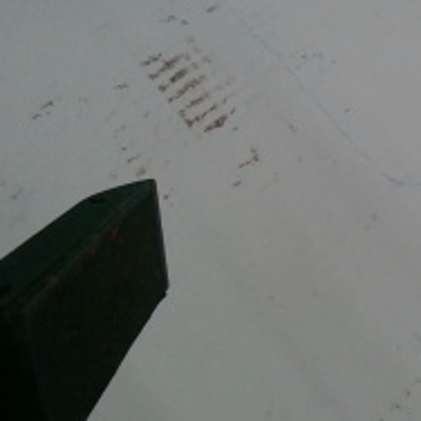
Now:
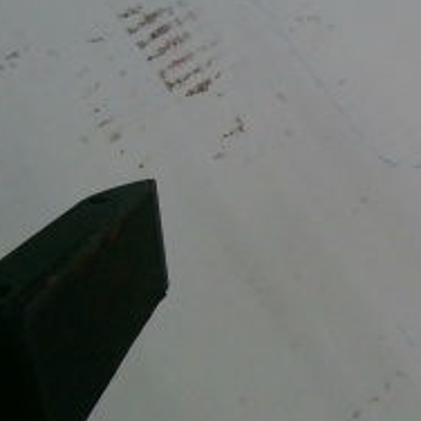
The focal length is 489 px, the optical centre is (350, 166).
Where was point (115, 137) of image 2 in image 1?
[141, 172]
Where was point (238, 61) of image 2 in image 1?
[250, 97]
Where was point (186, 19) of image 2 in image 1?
[202, 62]
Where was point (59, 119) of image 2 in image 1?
[90, 158]
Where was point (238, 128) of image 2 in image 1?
[253, 158]
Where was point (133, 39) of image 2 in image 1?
[155, 83]
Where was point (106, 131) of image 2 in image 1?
[133, 166]
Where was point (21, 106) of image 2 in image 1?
[56, 148]
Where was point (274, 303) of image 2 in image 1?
[294, 318]
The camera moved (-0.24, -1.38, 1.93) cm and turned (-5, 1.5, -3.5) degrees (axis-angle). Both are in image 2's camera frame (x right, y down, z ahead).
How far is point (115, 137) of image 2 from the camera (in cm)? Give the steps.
Same point in image 1: (141, 172)
Lens distortion: small
Without the rotation = (141, 172) rotated by (5, -1.5, 3.5) degrees = (126, 116)
Shift in y = 116 - 137 = -21 px
Pixels from centre = 116 - 166 = -50 px
Depth = (focal length * move down - pixels from centre * move ahead) / shift = (489 * (-1.38) - (-50) * 1.93) / (-21) = (-674.82 - (-96.5)) / (-21) = -578.32 / (-21) = 27.5 cm
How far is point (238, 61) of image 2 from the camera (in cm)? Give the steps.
Same point in image 1: (250, 97)
Lens distortion: small
Without the rotation = (250, 97) rotated by (5, -1.5, 3.5) degrees = (241, 46)
Shift in y = 46 - 61 = -15 px
Pixels from centre = 46 - 166 = -120 px
Depth = (focal length * move down - pixels from centre * move ahead) / shift = (489 * (-1.38) - (-120) * 1.93) / (-15) = (-674.82 - (-231.6)) / (-15) = -443.22 / (-15) = 29.5 cm
